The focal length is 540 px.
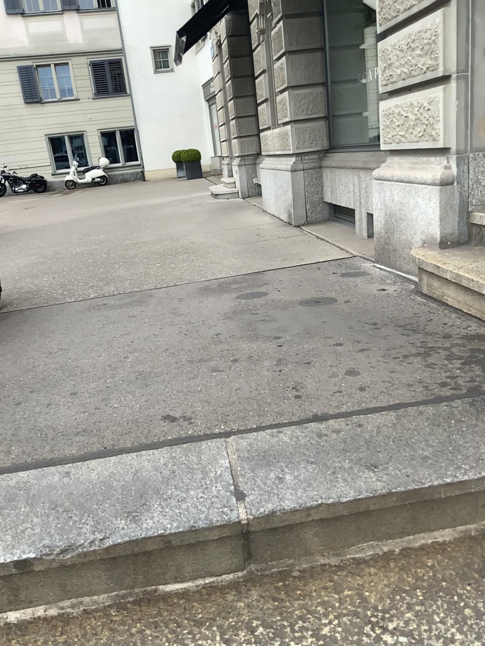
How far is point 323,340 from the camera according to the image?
215cm

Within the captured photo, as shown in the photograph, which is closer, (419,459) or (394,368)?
(419,459)

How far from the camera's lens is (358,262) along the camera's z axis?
12.1 feet

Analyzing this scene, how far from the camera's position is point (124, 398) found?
1.80 metres

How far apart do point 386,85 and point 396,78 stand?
17cm

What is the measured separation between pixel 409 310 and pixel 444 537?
1323 mm

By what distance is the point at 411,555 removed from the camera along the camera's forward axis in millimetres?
1200

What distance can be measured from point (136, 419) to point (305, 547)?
2.17 feet

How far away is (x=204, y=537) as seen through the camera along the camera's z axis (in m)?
1.15

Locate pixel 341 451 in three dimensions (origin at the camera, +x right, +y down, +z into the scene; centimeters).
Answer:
(25, 34, 132)

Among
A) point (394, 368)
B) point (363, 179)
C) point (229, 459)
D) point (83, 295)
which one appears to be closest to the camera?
point (229, 459)

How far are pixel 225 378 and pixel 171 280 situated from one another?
2.10 m

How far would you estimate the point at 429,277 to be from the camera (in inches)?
102

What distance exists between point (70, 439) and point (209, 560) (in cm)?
58

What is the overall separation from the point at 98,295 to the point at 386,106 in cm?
220

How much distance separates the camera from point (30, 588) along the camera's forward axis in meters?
1.16

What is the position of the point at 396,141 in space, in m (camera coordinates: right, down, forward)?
(0.86, -0.97, 2.99)

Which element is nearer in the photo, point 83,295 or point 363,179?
point 83,295

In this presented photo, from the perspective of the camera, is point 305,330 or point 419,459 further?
point 305,330

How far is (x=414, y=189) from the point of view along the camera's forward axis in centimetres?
285

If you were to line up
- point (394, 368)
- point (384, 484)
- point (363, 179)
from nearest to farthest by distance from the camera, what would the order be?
point (384, 484), point (394, 368), point (363, 179)

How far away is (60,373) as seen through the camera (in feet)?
7.00

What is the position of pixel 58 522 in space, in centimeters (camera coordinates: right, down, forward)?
(-40, 45, 118)
